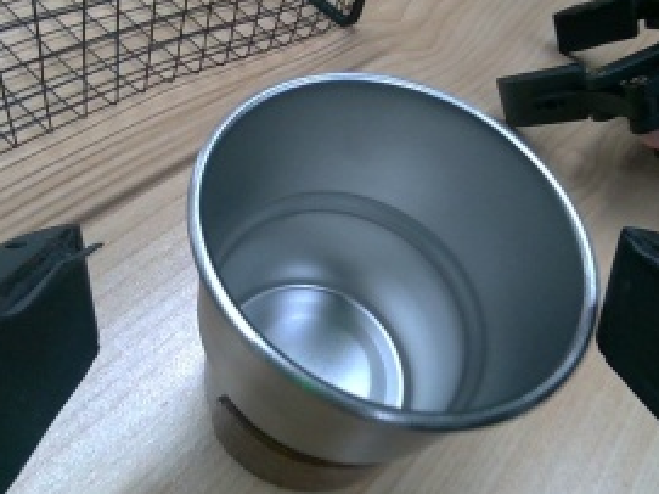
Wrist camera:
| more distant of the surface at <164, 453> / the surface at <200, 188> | The surface at <164, 453>. |
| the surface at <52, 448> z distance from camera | 13.7 cm. |
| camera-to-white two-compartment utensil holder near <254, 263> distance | Not in this picture. |
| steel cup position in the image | <370, 290> |
